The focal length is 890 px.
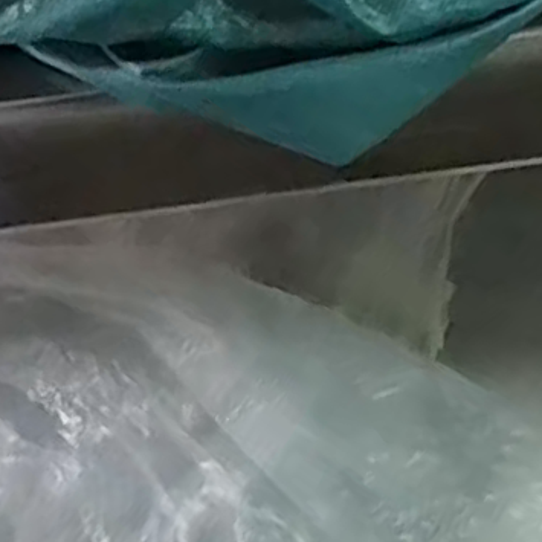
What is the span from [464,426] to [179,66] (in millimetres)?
568

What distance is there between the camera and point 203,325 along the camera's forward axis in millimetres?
918

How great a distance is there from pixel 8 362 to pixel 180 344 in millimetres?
193

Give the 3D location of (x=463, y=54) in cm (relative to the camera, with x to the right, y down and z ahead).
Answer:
(11.8, -13.3, 54.3)

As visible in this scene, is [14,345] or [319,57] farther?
[14,345]

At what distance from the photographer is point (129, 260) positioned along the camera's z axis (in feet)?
3.12

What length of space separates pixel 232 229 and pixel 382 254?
0.18m

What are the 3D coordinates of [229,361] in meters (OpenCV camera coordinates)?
(-0.042, 0.091, 0.918)

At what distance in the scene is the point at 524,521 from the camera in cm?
97.2

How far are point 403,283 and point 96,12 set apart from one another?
0.65m

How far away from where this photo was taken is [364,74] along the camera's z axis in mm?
537

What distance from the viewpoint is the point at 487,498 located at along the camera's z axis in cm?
96.4

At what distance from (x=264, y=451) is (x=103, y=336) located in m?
0.21

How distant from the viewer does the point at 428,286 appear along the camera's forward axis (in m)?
1.09

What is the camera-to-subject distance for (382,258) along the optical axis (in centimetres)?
104.9

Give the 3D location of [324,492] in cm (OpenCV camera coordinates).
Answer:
(5.5, 22.6, 93.0)

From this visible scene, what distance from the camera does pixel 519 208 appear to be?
1.64 metres

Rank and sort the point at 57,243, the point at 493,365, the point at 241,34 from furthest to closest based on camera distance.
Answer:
the point at 493,365 → the point at 57,243 → the point at 241,34

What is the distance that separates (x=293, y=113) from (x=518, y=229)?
1193 millimetres

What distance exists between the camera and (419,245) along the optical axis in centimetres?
106.6

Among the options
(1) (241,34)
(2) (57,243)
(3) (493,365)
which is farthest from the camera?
(3) (493,365)

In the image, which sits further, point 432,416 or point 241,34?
point 432,416

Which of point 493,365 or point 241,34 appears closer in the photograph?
point 241,34
